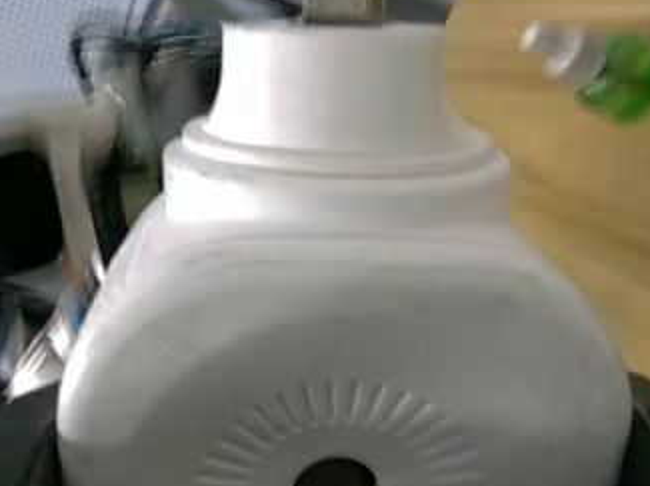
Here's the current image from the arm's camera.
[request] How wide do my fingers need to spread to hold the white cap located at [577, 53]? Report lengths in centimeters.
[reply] roughly 2.8 cm
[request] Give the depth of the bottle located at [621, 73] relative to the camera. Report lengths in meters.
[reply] The depth is 0.422 m.
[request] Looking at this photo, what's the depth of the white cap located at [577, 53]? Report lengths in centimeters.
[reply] Close to 42.2 cm.
